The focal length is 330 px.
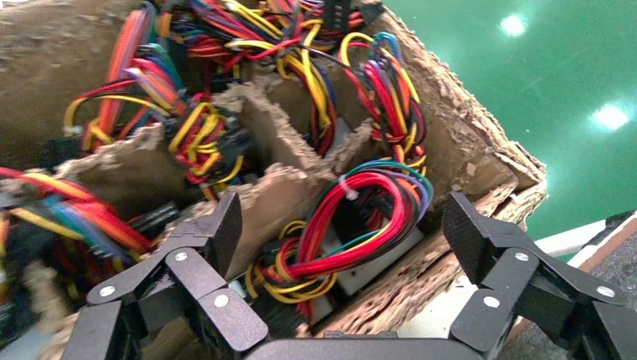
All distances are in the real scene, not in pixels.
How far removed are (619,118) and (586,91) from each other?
0.441 feet

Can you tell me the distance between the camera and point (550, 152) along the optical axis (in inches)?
40.47

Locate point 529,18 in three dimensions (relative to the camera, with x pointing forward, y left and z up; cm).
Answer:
(124.9, -80.4, 63.8)

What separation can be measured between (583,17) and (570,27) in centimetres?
8.6

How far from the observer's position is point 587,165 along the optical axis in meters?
1.023

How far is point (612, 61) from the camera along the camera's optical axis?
3.858 ft

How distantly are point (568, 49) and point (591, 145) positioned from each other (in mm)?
397

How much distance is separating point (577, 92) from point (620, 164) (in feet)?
0.905

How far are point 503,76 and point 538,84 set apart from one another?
0.405 feet

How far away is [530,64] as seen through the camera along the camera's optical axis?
115.1 cm

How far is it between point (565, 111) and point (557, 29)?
382mm

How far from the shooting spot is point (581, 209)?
97.4cm

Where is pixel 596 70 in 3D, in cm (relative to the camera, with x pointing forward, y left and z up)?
(115.6, -98.5, 40.3)

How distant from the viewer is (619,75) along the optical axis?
3.779ft

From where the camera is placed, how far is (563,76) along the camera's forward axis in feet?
3.734

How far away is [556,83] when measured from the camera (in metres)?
1.123

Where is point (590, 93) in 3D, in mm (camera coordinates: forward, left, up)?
(1117, -931, 312)

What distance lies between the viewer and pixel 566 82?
112.9 cm
